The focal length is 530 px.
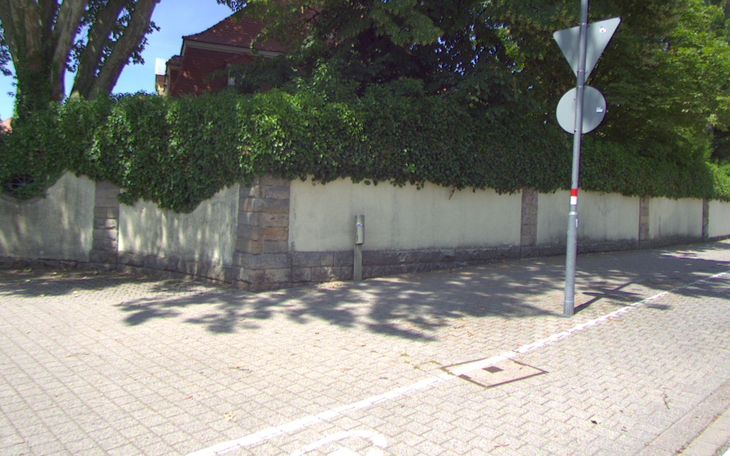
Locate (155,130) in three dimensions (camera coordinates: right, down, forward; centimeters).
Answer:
(-385, -173, 943)

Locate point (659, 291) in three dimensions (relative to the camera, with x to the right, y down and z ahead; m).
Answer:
(4.49, 0.92, 8.60)

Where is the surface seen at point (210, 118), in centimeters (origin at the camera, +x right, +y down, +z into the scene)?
(-260, -177, 865)

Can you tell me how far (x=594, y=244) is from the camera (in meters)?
13.9

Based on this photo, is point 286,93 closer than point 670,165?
Yes

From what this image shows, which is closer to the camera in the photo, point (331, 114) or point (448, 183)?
point (331, 114)

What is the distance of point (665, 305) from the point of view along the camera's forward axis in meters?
7.51

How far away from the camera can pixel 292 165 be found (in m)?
8.15

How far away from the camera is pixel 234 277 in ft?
27.7

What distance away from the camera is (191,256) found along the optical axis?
9.42 metres

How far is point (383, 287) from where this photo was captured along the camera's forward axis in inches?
332

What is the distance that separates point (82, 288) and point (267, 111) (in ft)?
13.0

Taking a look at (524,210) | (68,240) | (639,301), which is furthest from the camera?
(524,210)

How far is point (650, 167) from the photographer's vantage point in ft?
50.2

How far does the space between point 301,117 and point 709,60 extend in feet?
50.7

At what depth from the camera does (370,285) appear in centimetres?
859

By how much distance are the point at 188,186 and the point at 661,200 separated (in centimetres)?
1410

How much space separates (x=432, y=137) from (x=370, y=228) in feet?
6.45

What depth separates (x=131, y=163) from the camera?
9748 millimetres

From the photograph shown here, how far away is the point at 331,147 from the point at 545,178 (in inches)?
231

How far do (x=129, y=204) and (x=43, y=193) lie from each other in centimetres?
197

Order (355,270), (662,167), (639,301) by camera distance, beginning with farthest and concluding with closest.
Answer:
(662,167)
(355,270)
(639,301)

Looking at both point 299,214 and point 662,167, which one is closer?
point 299,214
